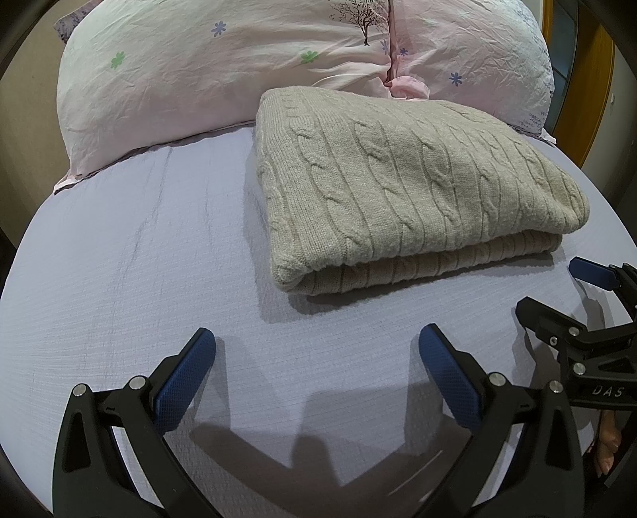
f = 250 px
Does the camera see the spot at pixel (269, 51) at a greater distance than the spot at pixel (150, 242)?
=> Yes
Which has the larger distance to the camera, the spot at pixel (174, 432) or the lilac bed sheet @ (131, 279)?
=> The lilac bed sheet @ (131, 279)
